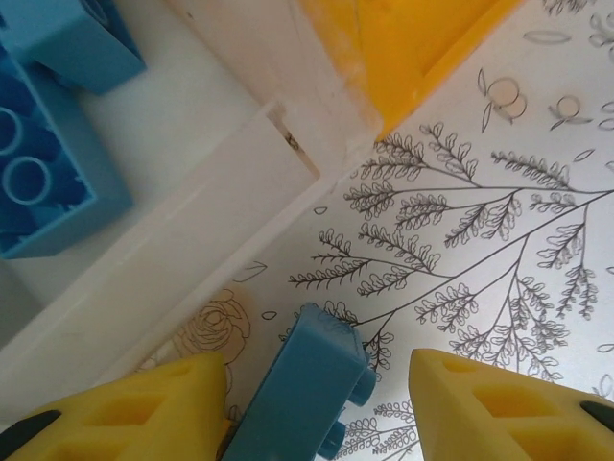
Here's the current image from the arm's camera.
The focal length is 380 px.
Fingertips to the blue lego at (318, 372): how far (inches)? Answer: Approximately 0.2 in.
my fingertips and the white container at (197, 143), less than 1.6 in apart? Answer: nope
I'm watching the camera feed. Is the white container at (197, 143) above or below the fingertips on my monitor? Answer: The white container at (197, 143) appears above the fingertips in the photo.
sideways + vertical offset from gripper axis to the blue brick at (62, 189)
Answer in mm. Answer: Move 71 mm left and 37 mm up.
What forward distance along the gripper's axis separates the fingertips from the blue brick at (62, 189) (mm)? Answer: 28 mm forward.
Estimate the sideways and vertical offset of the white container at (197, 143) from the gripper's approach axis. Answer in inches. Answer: Move 1.5 in left and 1.8 in up.
